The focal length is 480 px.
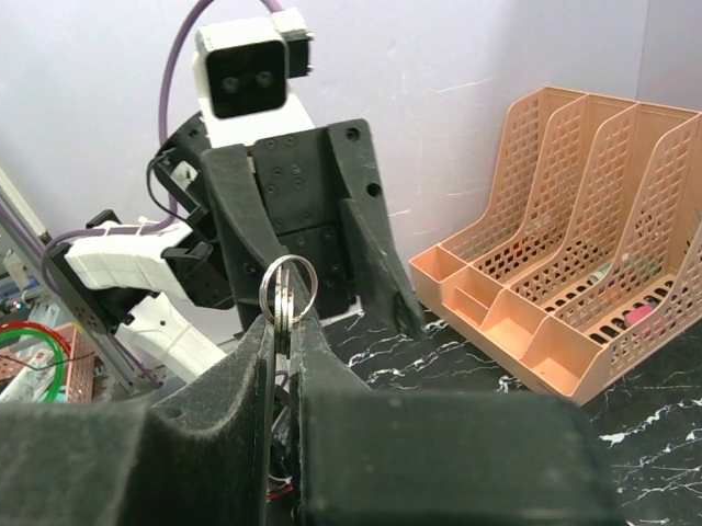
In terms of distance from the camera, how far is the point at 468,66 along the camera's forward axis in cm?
76.3

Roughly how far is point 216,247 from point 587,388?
52.7 centimetres

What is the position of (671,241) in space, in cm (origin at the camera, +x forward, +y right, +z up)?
(75.6, 48.1, 3.2)

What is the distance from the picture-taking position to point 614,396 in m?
0.66

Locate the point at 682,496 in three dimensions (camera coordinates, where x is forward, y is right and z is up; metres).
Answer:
(0.547, 0.361, -0.257)

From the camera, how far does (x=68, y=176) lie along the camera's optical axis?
2.192 ft

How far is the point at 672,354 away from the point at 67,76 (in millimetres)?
906

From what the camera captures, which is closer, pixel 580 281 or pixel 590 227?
pixel 590 227

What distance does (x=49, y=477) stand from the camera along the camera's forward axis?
0.093ft

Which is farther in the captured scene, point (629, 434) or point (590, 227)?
point (590, 227)

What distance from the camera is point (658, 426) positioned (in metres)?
0.61

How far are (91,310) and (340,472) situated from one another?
56.5 centimetres

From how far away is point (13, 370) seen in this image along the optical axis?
2.792ft

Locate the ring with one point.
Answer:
[287, 294]

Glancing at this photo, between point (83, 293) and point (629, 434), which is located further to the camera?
point (629, 434)

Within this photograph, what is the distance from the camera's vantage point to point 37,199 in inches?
26.47

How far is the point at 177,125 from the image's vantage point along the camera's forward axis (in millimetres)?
678

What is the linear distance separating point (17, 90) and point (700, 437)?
961 mm
